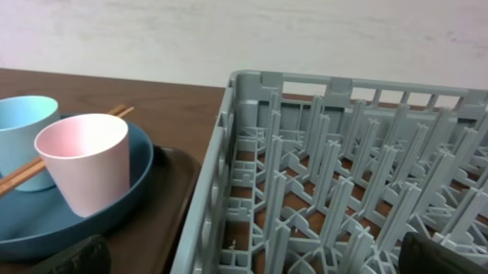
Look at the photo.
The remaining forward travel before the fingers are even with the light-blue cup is 6.9 inches.
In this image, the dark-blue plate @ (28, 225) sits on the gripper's left.
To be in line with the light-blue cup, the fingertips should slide 8.8 inches left.
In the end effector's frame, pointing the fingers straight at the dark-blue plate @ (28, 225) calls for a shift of 8.3 inches left and 4.4 inches down.
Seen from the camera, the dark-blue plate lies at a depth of 11.1 inches.
